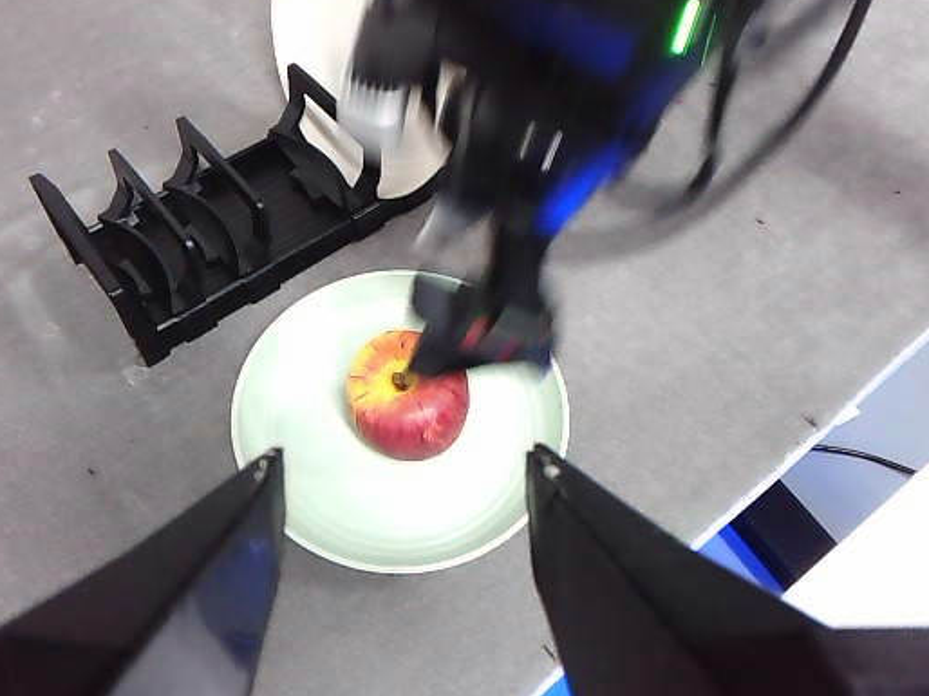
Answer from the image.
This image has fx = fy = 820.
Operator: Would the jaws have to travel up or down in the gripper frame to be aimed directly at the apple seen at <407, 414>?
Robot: You'd move down.
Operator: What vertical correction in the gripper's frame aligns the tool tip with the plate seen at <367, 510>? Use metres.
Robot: Move the gripper 0.203 m down.
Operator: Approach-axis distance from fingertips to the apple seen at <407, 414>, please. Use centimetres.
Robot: 28.4 cm more.
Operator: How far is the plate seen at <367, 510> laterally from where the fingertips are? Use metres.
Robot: Approximately 0.023 m to the left.
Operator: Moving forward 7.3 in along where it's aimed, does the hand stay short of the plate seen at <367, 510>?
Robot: Yes
